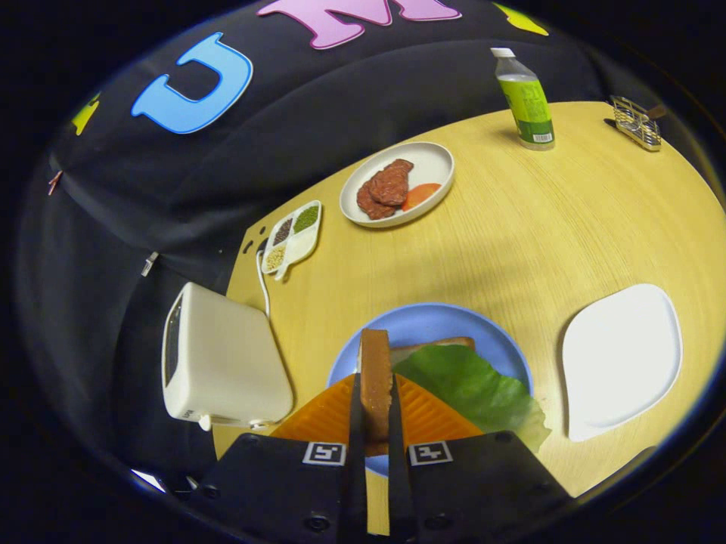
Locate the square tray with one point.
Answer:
(620, 359)

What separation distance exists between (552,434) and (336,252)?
1.315 ft

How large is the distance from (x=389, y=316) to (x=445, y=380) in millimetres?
92

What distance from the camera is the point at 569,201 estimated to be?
209 mm

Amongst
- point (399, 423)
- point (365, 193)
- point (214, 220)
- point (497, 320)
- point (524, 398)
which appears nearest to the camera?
point (399, 423)

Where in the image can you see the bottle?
(527,98)

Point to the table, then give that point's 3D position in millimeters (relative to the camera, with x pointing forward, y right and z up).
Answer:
(531, 234), at (228, 186, 50)

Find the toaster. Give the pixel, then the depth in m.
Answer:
(221,363), 0.218 m

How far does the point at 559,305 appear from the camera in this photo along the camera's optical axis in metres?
0.181

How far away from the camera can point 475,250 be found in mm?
263

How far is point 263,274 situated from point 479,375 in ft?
1.505

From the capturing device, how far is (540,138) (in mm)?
242

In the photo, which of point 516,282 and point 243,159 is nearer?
point 516,282

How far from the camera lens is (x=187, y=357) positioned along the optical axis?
0.613ft

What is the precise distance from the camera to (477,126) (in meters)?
0.372

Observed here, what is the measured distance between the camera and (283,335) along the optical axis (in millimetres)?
365

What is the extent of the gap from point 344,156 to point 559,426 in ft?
2.250

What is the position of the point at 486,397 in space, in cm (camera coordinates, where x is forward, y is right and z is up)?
(15.5, 9.7, -11.4)

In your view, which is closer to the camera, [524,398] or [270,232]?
[524,398]

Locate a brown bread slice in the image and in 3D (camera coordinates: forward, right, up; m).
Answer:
(376, 378), at (0.122, 0.006, -0.066)

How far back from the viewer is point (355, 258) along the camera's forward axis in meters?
0.368

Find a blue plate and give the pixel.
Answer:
[429, 325]

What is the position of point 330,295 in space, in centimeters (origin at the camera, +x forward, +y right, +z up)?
(35.3, -4.7, -3.9)
